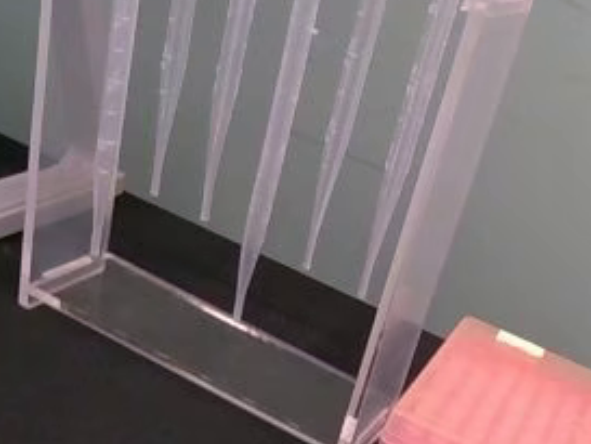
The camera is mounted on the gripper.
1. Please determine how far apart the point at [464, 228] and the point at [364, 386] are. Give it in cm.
~44cm
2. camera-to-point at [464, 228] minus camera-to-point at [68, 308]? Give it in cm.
It's 35cm farther away.
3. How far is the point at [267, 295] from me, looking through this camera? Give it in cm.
Roughly 42cm.
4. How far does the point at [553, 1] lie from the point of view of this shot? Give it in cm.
63cm from the camera.
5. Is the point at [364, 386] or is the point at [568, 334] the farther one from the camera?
Looks like the point at [568, 334].
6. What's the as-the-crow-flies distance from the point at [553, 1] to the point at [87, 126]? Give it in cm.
Close to 41cm.
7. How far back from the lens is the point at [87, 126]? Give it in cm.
It's about 35cm away.
